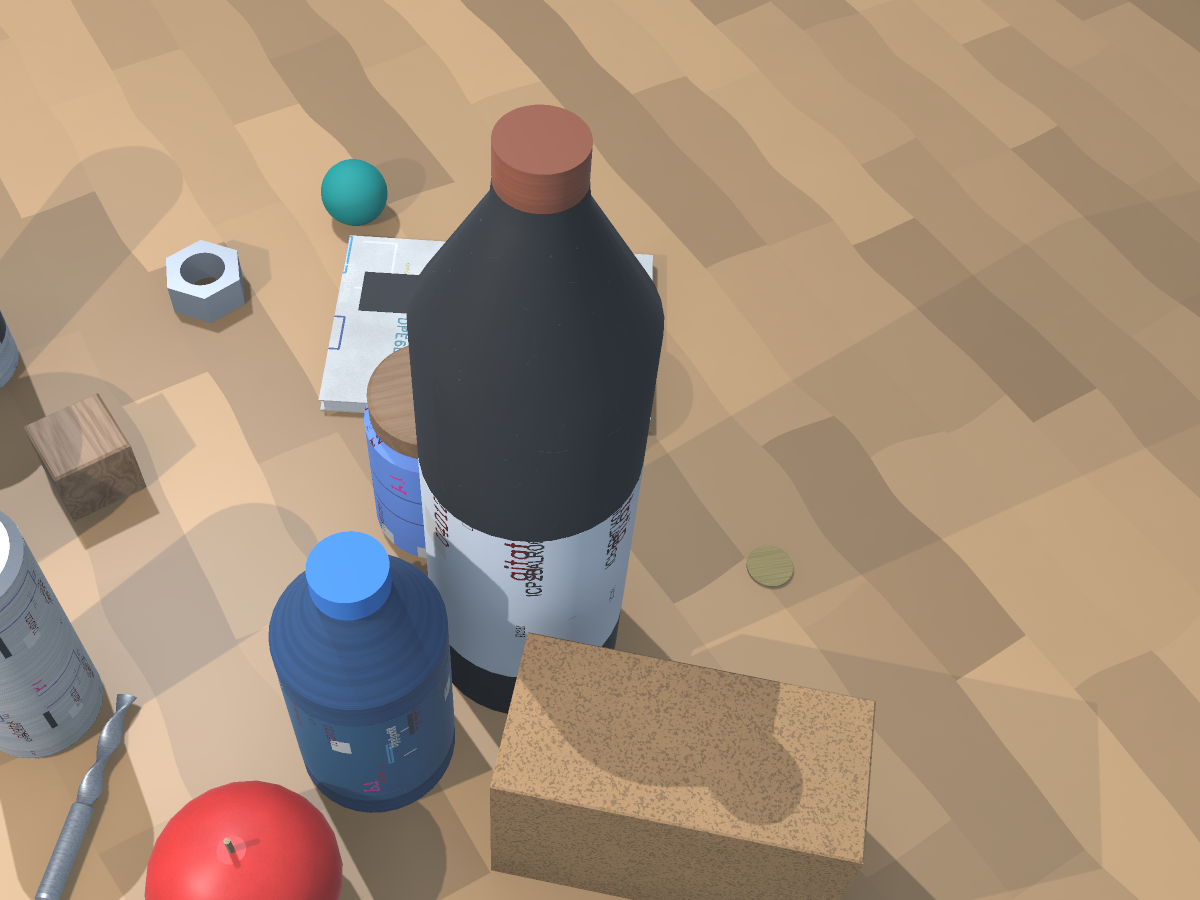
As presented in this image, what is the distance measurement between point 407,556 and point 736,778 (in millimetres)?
228

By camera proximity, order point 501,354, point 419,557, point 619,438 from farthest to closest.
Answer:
point 419,557 > point 619,438 > point 501,354

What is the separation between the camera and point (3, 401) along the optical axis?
70.9 cm

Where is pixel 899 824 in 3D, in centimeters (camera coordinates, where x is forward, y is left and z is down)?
(60.6, -13.5, 16.8)

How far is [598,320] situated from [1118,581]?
0.386 m

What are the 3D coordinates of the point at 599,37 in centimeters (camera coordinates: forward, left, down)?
(91.0, 0.0, -27.8)

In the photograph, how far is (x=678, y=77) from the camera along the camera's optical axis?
891 mm

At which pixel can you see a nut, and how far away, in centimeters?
(199, 268), 75.8 centimeters

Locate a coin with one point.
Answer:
(769,566)

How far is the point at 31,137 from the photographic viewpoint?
2.698ft

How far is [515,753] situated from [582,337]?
0.573 feet

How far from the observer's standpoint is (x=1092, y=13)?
95.8 cm

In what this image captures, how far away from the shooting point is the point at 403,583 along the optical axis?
1.687ft

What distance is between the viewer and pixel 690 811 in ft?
1.648

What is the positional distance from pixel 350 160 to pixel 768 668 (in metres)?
0.375

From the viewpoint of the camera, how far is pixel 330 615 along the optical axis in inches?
19.22

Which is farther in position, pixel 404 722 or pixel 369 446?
pixel 369 446

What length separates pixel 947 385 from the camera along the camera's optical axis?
2.474 feet

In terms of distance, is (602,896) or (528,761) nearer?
(528,761)
